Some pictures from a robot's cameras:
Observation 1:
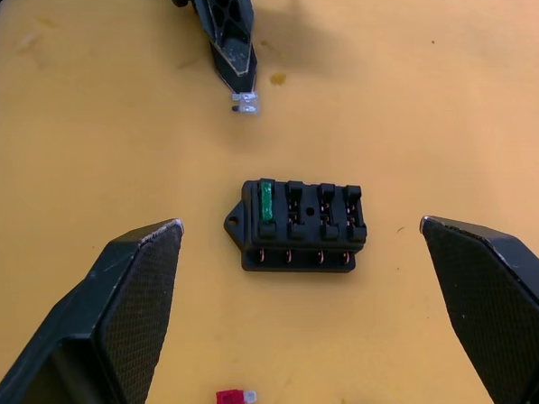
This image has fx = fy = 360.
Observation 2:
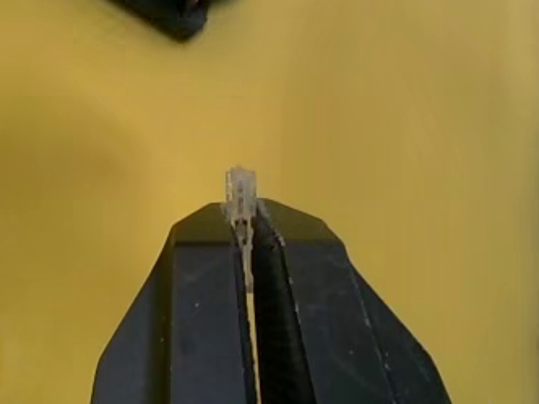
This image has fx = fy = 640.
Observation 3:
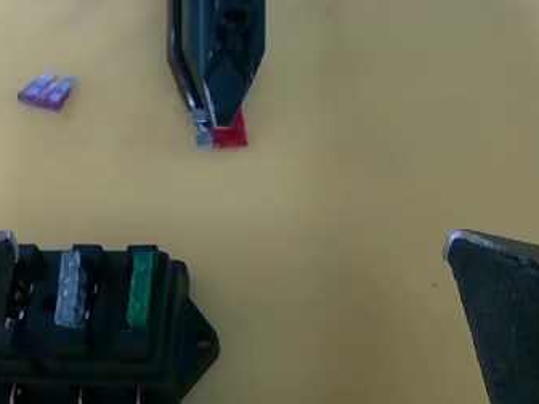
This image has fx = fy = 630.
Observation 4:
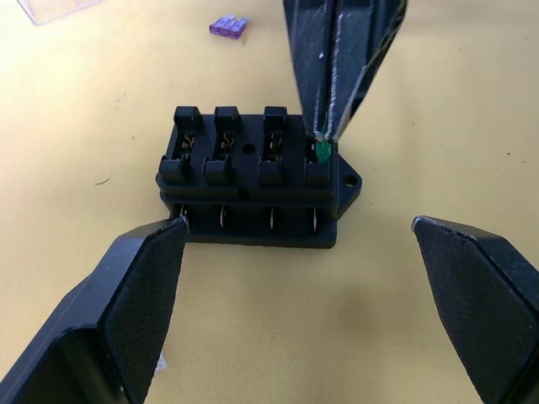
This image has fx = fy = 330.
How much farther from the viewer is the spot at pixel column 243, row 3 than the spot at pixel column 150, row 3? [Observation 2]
The spot at pixel column 243, row 3 is farther by 3.3 centimeters.
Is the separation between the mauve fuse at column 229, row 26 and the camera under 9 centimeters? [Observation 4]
No
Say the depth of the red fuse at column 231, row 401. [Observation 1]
I'd estimate 16.1 centimeters.
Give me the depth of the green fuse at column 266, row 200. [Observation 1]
The depth is 18.3 centimeters.
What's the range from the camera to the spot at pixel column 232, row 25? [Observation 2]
It's roughly 17.2 centimeters from the lens.
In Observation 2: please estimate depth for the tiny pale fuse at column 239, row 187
The tiny pale fuse at column 239, row 187 sits about 9.8 centimeters away.
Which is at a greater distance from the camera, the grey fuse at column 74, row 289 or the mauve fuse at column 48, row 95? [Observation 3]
The mauve fuse is farther.
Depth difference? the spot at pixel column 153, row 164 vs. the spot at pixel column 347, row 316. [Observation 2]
That's about 7.3 centimeters.
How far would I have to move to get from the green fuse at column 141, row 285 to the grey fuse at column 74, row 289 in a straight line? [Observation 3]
1.7 centimeters or so.
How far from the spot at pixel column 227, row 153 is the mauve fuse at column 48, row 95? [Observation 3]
My estimate is 7.5 centimeters.
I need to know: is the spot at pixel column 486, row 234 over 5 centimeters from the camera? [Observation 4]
Yes
